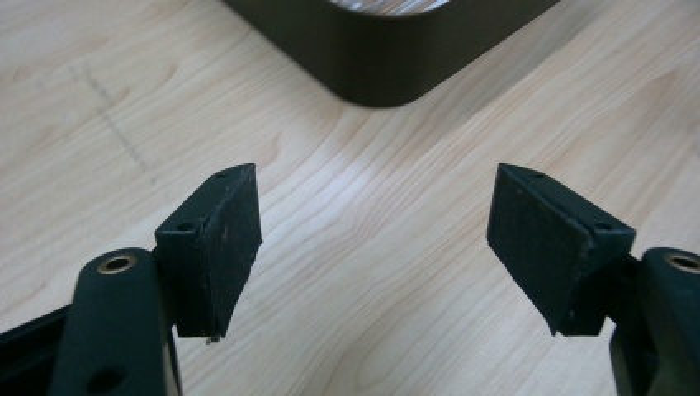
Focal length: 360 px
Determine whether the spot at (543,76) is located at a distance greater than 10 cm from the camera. yes
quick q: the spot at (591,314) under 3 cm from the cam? no
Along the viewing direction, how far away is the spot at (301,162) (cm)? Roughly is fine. Maybe 20 cm.
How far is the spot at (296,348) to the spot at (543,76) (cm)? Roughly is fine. They're about 23 cm apart.
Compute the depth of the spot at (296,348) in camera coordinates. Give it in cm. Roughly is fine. Roughly 15 cm from the viewpoint.
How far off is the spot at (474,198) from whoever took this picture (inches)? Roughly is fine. About 8 in from the camera.
